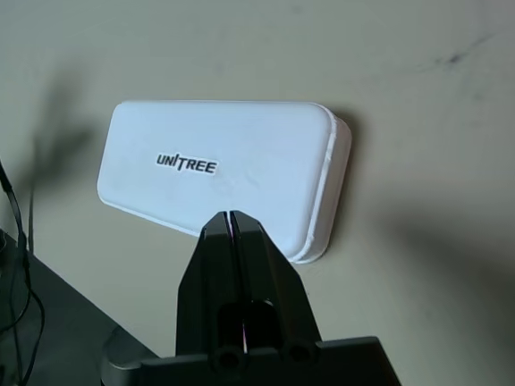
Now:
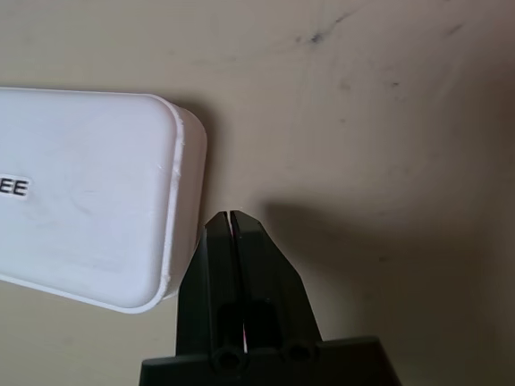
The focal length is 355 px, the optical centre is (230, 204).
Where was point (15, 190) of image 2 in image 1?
[207, 169]
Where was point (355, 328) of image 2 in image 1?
[475, 303]
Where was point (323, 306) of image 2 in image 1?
[444, 280]
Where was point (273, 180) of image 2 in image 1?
[406, 172]
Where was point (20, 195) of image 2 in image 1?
[210, 172]
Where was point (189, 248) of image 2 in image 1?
[329, 222]
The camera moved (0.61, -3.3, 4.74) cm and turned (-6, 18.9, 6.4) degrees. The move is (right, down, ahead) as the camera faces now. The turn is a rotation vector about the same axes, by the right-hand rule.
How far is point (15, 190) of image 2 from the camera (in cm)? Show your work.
Same point in image 1: (207, 169)
Lens distortion: small
Corrected for the turn = (207, 169) rotated by (6, -18.9, -6.4) degrees = (74, 136)
Parallax in x = 74 - 15 = 59 px
Pixels from centre = 74 - 230 = -156 px
Depth = (focal length * move right - pixels from centre * move ahead) / parallax = (355 * 0.61 - (-156) * 4.74) / 59 = (216.55 - (-739.44)) / 59 = 955.99 / 59 = 16.2 cm
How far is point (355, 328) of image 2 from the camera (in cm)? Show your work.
Same point in image 1: (475, 303)
Lens distortion: small
Corrected for the turn = (475, 303) rotated by (6, -18.9, -6.4) degrees = (333, 235)
Parallax in y = 235 - 328 = -93 px
Pixels from centre = 235 - 204 = 31 px
Depth = (focal length * move down - pixels from centre * move ahead) / parallax = (355 * (-3.3) - 31 * 4.74) / (-93) = (-1171.5 - 146.94) / (-93) = -1318.44 / (-93) = 14.2 cm
